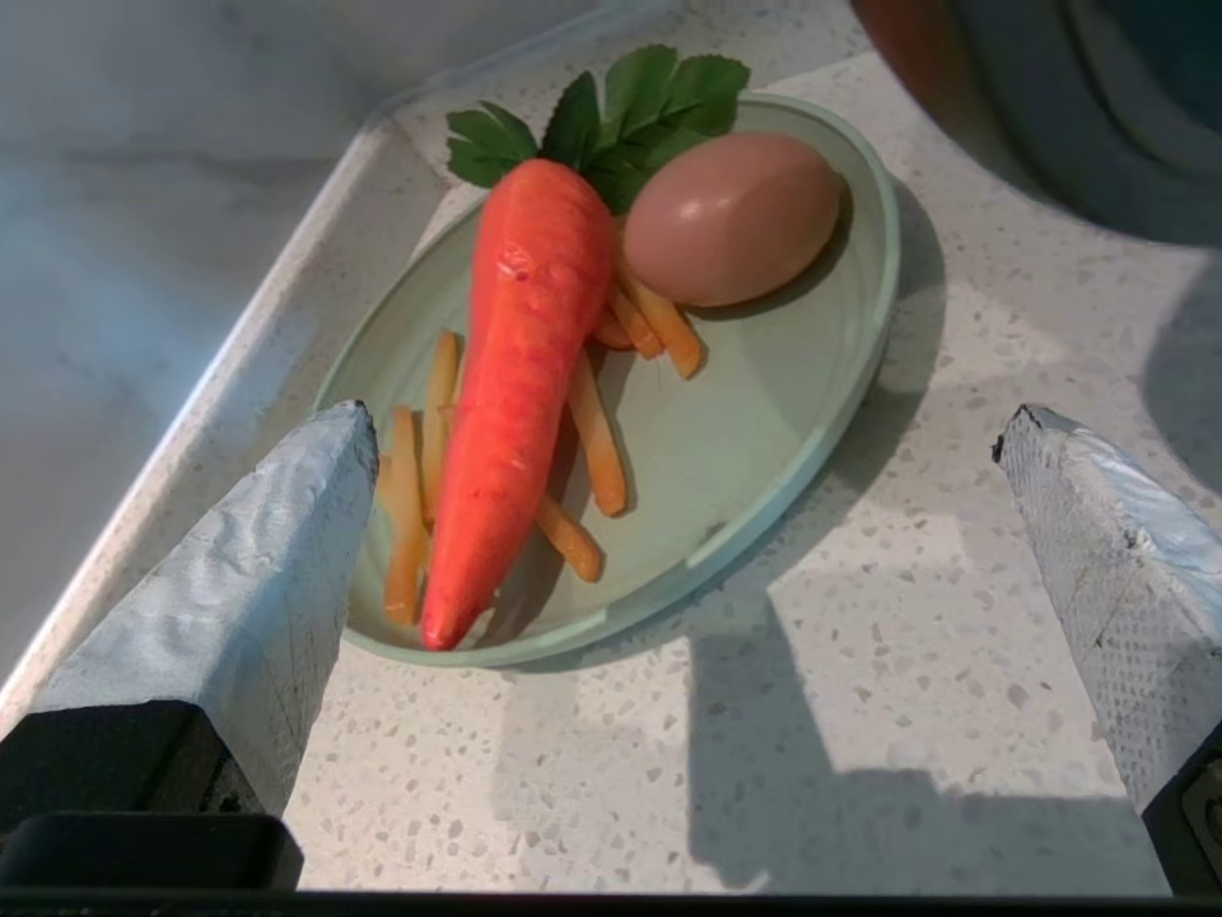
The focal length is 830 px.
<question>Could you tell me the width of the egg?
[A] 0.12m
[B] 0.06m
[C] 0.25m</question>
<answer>[B] 0.06m</answer>
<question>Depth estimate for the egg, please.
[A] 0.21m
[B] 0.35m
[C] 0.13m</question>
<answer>[A] 0.21m</answer>
